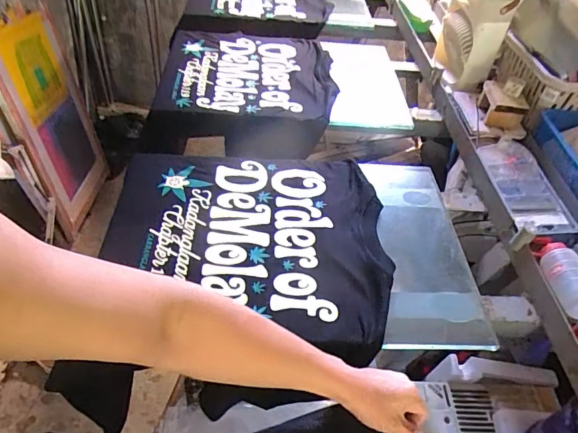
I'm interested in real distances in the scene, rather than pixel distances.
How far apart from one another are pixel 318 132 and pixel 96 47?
1.873 meters

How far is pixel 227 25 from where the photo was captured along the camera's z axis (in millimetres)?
1387

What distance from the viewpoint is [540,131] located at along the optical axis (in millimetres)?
994

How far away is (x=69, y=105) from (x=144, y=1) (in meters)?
0.693

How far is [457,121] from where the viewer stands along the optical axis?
1.055 m

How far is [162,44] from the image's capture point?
7.563 ft

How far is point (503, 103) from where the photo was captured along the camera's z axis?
0.981 meters

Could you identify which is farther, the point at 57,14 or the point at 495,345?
the point at 57,14

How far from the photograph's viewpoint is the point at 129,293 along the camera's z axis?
36.4 cm

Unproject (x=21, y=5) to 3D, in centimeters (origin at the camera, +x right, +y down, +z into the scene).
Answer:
(-107.5, -84.9, 172.6)

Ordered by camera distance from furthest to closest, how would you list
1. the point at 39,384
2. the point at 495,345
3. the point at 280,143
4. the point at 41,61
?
the point at 41,61 > the point at 39,384 > the point at 280,143 > the point at 495,345

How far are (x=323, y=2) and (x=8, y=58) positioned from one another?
1.156m

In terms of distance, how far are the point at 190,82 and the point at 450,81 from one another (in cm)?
72.2

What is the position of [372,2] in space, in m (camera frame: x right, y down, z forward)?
(0.348, -0.888, 1.777)

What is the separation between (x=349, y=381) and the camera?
0.494 meters

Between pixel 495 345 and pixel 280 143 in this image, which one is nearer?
pixel 495 345

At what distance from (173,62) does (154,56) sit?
4.532ft

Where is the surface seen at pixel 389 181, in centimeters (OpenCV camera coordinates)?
(20.6, -7.2, 88.2)

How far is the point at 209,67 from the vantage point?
44.45 inches

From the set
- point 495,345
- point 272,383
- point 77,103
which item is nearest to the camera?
point 272,383

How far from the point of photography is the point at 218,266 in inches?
27.08

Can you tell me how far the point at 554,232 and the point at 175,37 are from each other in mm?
1111

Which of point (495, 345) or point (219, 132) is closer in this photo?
point (495, 345)
